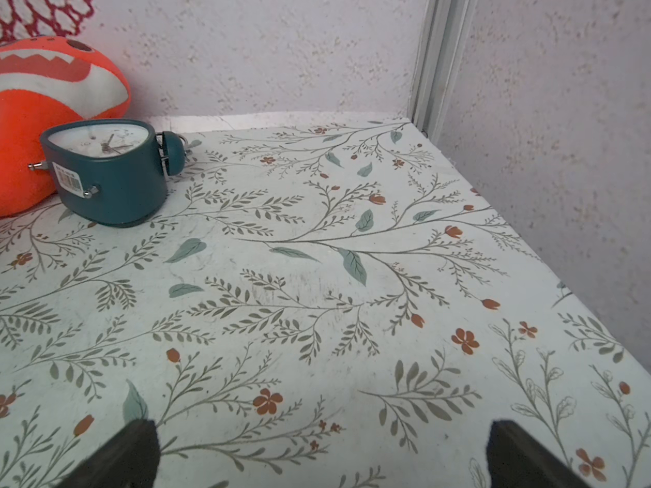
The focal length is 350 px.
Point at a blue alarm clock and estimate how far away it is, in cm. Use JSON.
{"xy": [105, 163], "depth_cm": 26.2}
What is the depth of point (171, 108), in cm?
44.5
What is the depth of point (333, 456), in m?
0.17
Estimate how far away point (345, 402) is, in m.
0.20
